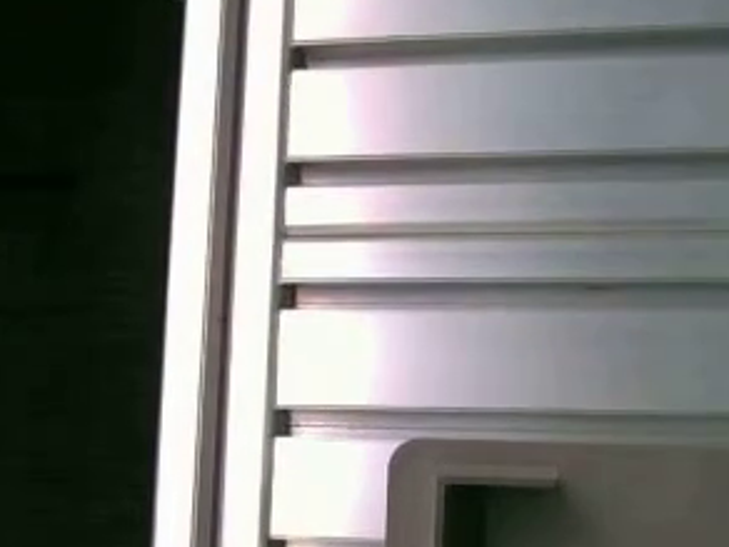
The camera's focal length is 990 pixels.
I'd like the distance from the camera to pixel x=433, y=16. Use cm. 31.3 centimetres
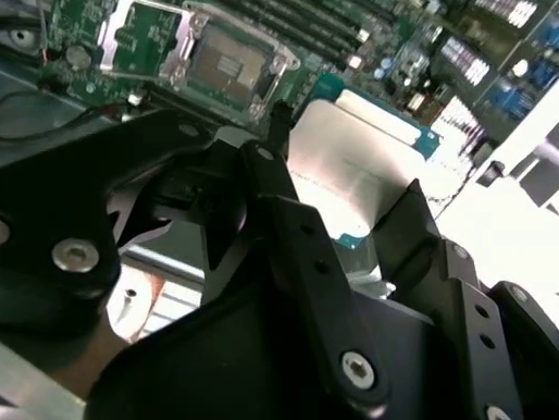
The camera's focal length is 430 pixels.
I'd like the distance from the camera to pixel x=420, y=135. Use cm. 14.4 centimetres
